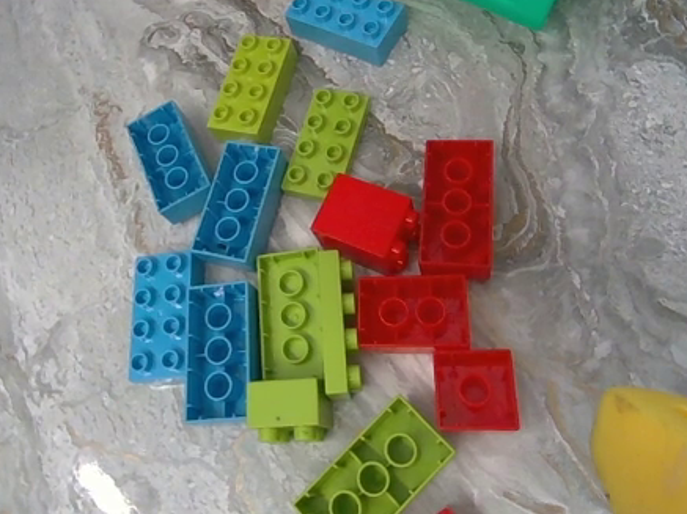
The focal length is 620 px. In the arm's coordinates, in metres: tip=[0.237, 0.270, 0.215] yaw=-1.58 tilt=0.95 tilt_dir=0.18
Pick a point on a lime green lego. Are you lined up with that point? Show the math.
Lime green lego: at (400, 453)
Going straight down, the gripper lands at: (407, 476)
Offset right in the picture ≈ -0.002 m
Offset up in the picture ≈ 0.009 m
Picture right, in the arm's axes = (cos(yaw), sin(yaw)) = (cos(-1.58), sin(-1.58)) = (-0.009, -1.000)
Picture up, in the arm's axes = (-sin(yaw), cos(yaw)) = (1.000, -0.009)
Move = offset right × picture right + offset up × picture up = -0.002 × (-0.009, -1.000) + 0.009 × (1.000, -0.009) = (0.009, 0.002) m
New position = tip + move = (0.237, 0.270) + (0.009, 0.002) = (0.246, 0.272) m
Length of the move = √(0.009² + 0.002²) = 0.009 m
Lined up (within 0.02 m)? 0.009 < 0.02, so yes
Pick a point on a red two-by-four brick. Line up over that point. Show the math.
Red two-by-four brick: at (406, 315)
Going straight down, the gripper lands at: (407, 476)
Offset right in the picture ≈ 0.007 m
Offset up in the picture ≈ 0.064 m
Picture right, in the arm's axes = (cos(yaw), sin(yaw)) = (cos(-1.58), sin(-1.58)) = (-0.009, -1.000)
Picture up, in the arm's axes = (-sin(yaw), cos(yaw)) = (1.000, -0.009)
Move = offset right × picture right + offset up × picture up = 0.007 × (-0.009, -1.000) + 0.064 × (1.000, -0.009) = (0.064, -0.008) m
New position = tip + move = (0.237, 0.270) + (0.064, -0.008) = (0.301, 0.262) m
Length of the move = √(0.064² + (-0.008)²) = 0.064 m
Already lined up (within 0.02 m)? 0.064 ≥ 0.02, so no
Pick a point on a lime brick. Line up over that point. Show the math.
Lime brick: at (337, 112)
Going straight down, the gripper lands at: (407, 476)
Offset right in the picture ≈ -0.018 m
Offset up in the picture ≈ 0.183 m
Picture right, in the arm's axes = (cos(yaw), sin(yaw)) = (cos(-1.58), sin(-1.58)) = (-0.009, -1.000)
Picture up, in the arm's axes = (-sin(yaw), cos(yaw)) = (1.000, -0.009)
Move = offset right × picture right + offset up × picture up = -0.018 × (-0.009, -1.000) + 0.183 × (1.000, -0.009) = (0.183, 0.016) m
New position = tip + move = (0.237, 0.270) + (0.183, 0.016) = (0.420, 0.286) m
Length of the move = √(0.183² + 0.016²) = 0.184 m
Already lined up (within 0.02 m)? 0.184 ≥ 0.02, so no
